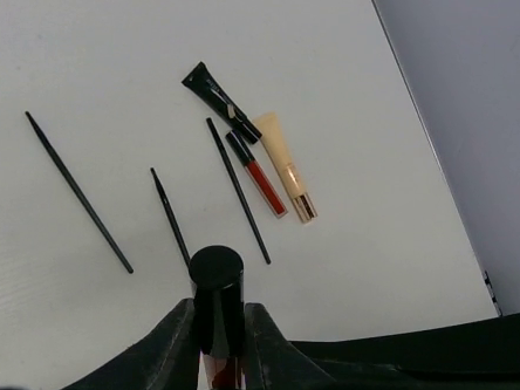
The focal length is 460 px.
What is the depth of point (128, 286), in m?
0.395
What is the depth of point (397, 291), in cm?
55.9
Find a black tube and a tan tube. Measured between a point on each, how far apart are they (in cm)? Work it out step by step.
Black tube: pixel (219, 96), depth ≈ 46.6 cm
Tan tube: pixel (288, 169), depth ≈ 49.3 cm
Difference in the image plane ≈ 10.1 cm
Depth difference = 49.3 − 46.6 = 2.7 cm
Distance = √(difference in the image plane² + depth difference²) = √(10.1² + 2.7²) = 10.5 cm
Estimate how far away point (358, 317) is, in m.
0.520
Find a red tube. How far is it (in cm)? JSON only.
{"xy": [264, 183], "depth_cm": 47.9}
